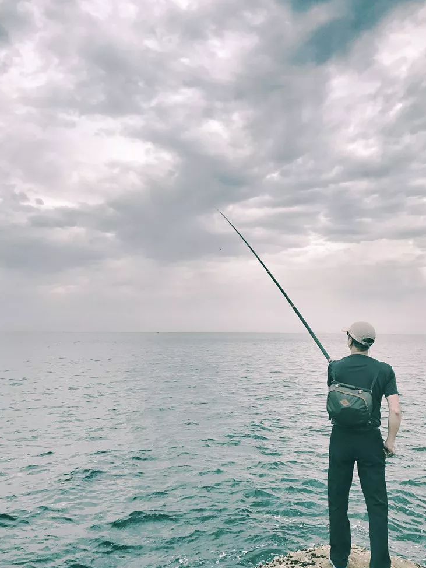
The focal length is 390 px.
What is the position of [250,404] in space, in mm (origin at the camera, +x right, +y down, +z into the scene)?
(2389, 7750, 24919)

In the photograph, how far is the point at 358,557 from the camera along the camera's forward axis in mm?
5723

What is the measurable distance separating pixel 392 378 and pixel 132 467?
10459mm

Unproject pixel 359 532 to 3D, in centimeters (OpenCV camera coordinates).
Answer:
(301, 512, 797)

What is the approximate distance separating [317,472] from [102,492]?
20.9ft

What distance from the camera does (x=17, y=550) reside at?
7910 millimetres

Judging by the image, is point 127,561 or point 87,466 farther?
point 87,466

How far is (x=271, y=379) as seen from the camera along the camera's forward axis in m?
39.9

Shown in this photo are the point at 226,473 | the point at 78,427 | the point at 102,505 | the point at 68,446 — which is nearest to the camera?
the point at 102,505

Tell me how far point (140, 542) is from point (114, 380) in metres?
33.7

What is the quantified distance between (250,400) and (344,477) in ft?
73.1

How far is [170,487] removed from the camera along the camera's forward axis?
10.9 metres

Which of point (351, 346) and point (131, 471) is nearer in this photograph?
point (351, 346)

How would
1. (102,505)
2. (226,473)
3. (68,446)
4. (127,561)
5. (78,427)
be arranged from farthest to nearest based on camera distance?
(78,427)
(68,446)
(226,473)
(102,505)
(127,561)

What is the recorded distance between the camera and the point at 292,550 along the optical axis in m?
7.31

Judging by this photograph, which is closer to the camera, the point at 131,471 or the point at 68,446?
the point at 131,471

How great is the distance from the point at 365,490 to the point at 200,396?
2438 centimetres

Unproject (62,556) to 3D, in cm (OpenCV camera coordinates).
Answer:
(-292, 530, 760)

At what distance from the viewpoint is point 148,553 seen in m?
7.58

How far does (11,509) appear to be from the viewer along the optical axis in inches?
387

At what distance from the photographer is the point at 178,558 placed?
7.29m

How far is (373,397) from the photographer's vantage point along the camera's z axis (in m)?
4.80

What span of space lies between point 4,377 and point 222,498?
4287cm
